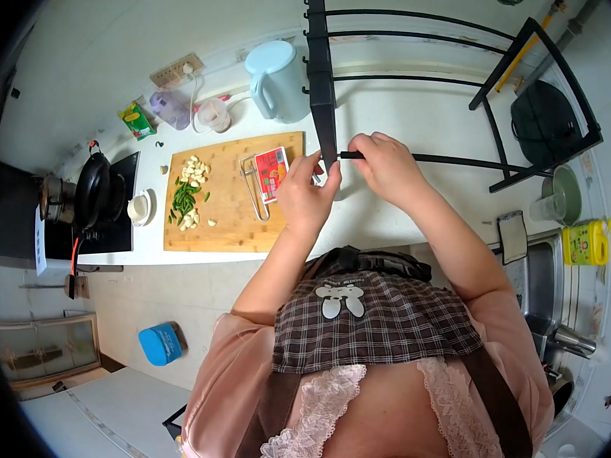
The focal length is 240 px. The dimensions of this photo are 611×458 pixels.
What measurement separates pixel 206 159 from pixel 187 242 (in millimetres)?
271

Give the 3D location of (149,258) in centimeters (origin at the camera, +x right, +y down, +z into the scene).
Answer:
(-57.3, 11.2, 71.6)

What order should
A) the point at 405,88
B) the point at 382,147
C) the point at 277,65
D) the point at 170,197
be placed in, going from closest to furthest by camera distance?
the point at 382,147 < the point at 277,65 < the point at 405,88 < the point at 170,197

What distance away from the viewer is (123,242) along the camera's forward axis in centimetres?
75.2

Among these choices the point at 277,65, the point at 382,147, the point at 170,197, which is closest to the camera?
the point at 382,147

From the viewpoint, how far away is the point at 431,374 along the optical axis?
0.544 ft

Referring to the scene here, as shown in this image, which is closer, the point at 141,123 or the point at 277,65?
the point at 277,65

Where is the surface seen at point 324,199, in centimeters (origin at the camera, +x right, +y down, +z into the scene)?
(2.7, -4.2, 33.5)

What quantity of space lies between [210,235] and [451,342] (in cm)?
66.0

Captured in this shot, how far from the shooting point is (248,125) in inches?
26.96

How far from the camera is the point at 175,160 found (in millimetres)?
726

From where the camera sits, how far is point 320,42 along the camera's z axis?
0.20 metres

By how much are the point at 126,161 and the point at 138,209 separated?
0.26 m

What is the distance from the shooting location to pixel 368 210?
612 millimetres

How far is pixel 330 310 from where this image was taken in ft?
0.87

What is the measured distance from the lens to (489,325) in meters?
0.21

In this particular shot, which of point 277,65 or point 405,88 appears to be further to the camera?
point 405,88

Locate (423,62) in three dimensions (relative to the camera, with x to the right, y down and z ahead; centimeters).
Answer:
(39.0, -56.9, 57.4)

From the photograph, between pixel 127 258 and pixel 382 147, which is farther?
pixel 127 258

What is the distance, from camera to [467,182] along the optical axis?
58.0cm

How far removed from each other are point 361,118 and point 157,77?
70.7cm

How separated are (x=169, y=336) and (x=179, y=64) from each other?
151.7 centimetres

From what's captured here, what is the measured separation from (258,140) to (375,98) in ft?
1.28
